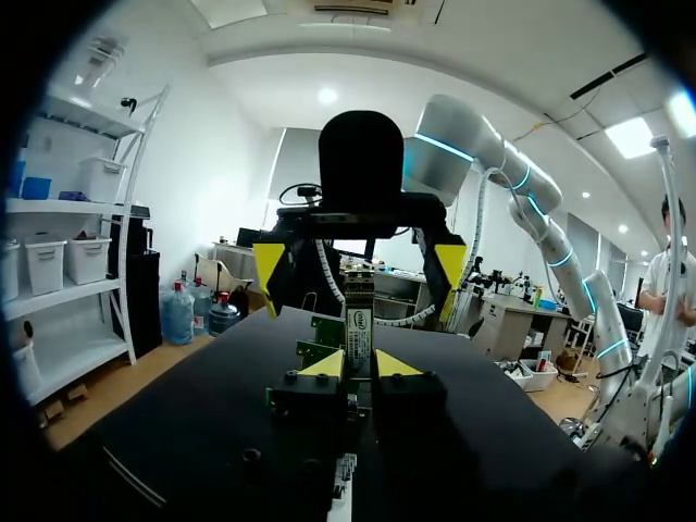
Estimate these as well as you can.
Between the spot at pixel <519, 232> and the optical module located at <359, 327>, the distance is 12.2 feet.
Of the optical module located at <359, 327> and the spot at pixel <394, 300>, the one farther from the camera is the spot at pixel <394, 300>.
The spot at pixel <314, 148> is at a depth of 9.8 feet.
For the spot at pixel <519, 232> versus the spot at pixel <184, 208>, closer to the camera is the spot at pixel <184, 208>.
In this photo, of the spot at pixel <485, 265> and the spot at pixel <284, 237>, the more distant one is the spot at pixel <485, 265>.
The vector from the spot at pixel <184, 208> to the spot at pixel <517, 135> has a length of 11.8 feet.
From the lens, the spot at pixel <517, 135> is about 5.8 feet away.
